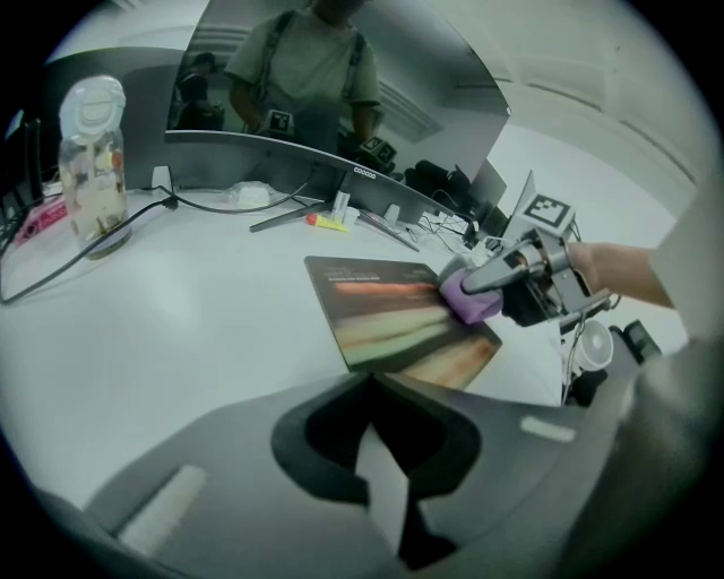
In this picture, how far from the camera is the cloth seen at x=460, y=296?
21.3 cm
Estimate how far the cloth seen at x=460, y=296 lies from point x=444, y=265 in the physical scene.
18.9 cm
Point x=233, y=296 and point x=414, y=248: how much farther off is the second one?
25.6 cm
